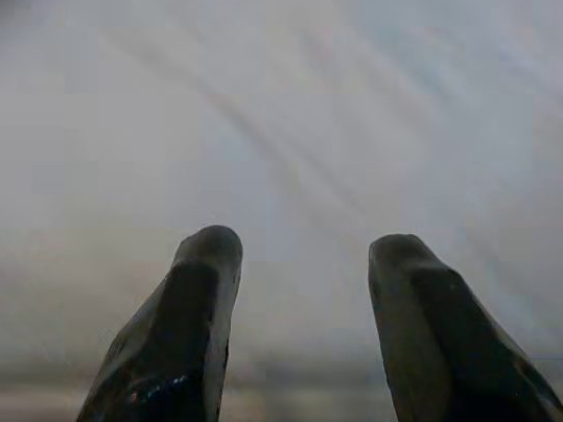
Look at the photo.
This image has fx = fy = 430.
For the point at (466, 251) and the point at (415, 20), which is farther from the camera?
the point at (415, 20)

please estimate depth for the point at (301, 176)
approx. 8.2 inches

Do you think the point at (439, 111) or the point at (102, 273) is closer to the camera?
the point at (102, 273)

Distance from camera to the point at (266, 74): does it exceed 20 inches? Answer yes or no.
no

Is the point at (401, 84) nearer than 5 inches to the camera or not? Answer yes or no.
no

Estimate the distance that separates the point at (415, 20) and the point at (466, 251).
approx. 5.9 inches

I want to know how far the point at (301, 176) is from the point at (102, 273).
approx. 4.1 inches

